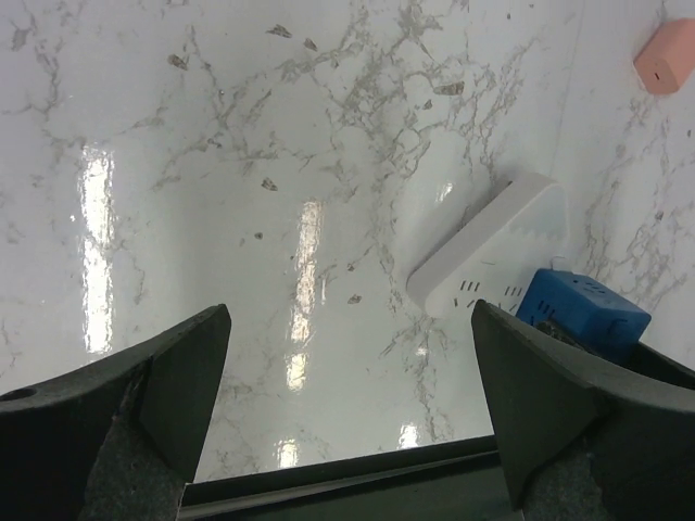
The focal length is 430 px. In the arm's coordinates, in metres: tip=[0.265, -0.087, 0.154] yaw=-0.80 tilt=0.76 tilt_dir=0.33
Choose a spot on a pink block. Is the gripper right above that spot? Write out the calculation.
Pink block: at (665, 64)
Spot straight below the gripper: (267, 249)
Error right in the image ≈ 0.330 m
Error up in the image ≈ 0.138 m
Image right, in the arm's axes = (cos(yaw), sin(yaw)) = (cos(-0.80), sin(-0.80)) = (0.697, -0.717)
Image up, in the arm's axes = (-sin(yaw), cos(yaw)) = (0.717, 0.697)
Move = error right * image right + error up * image up = 0.330 * (0.697, -0.717) + 0.138 * (0.717, 0.697) = (0.329, -0.140) m
Goal = tip + move = (0.265, -0.087) + (0.329, -0.140) = (0.594, -0.227) m
Distance to move = sqrt(0.329^2 + (-0.140)^2) = 0.358 m
Lined up (within 0.02 m)? 0.358 >= 0.02, so no
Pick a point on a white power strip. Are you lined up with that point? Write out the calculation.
White power strip: at (489, 263)
Spot straight below the gripper: (267, 249)
Error right in the image ≈ 0.151 m
Error up in the image ≈ -0.014 m
Image right, in the arm's axes = (cos(yaw), sin(yaw)) = (cos(-0.80), sin(-0.80)) = (0.697, -0.717)
Image up, in the arm's axes = (-sin(yaw), cos(yaw)) = (0.717, 0.697)
Move = error right * image right + error up * image up = 0.151 * (0.697, -0.717) + (-0.014) * (0.717, 0.697) = (0.095, -0.118) m
Goal = tip + move = (0.265, -0.087) + (0.095, -0.118) = (0.360, -0.205) m
Distance to move = sqrt(0.095^2 + (-0.118)^2) = 0.151 m
Lined up (within 0.02 m)? 0.151 >= 0.02, so no
